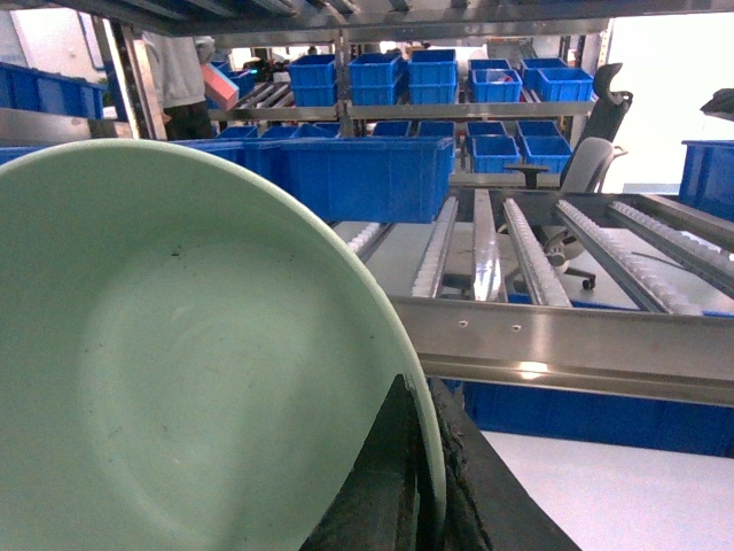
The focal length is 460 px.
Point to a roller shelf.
(530, 260)
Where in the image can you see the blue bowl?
Blue bowl not found
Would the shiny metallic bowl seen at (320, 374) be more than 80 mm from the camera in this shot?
Not in this picture
